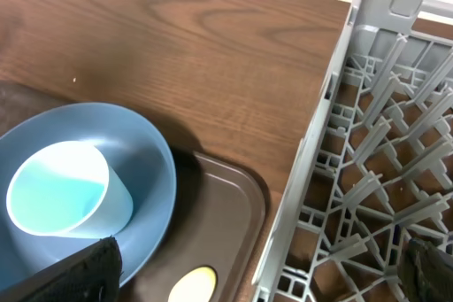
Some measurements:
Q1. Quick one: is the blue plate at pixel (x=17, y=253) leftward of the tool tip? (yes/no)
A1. Yes.

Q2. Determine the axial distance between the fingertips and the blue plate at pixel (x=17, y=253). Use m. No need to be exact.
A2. 0.14 meters.

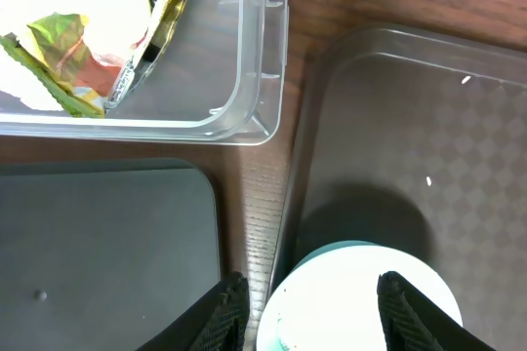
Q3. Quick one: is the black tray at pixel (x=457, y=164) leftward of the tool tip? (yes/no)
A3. No.

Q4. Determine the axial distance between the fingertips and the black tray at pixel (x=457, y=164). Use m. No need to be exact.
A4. 0.13 meters.

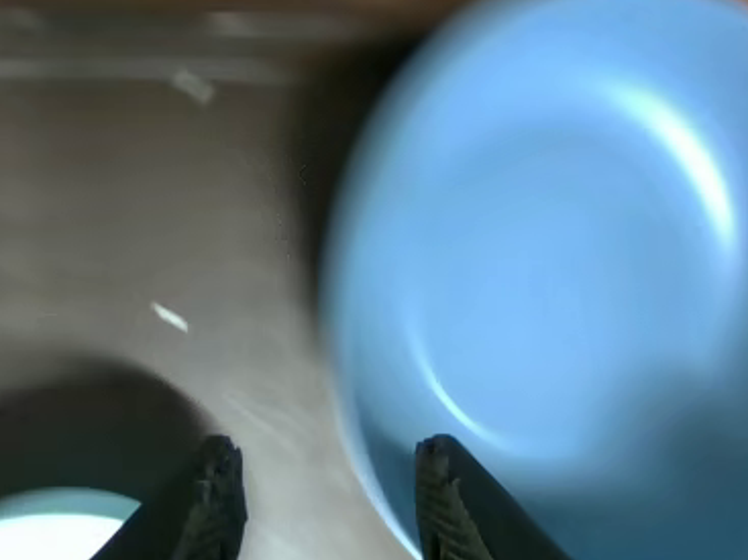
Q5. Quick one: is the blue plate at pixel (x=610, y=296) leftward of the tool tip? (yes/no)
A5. No.

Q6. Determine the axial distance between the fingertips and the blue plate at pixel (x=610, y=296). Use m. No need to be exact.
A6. 0.14 meters.

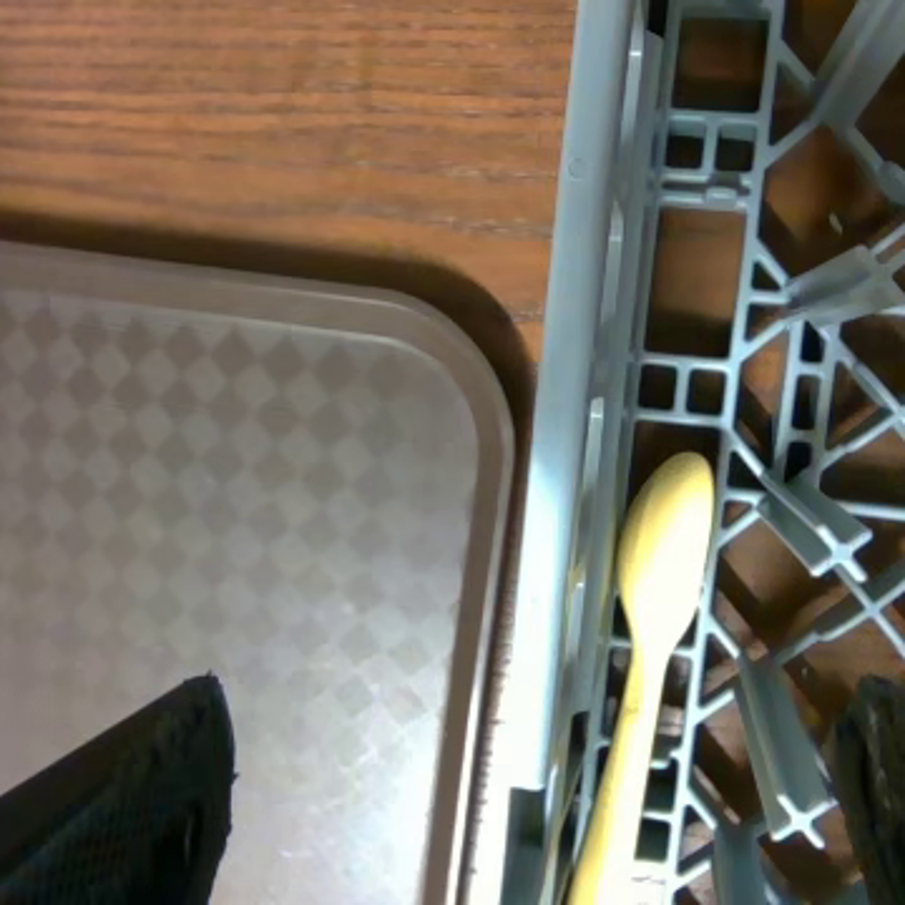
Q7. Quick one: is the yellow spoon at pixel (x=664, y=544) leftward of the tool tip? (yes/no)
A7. No.

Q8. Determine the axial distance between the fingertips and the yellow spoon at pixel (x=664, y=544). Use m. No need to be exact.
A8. 0.11 meters.

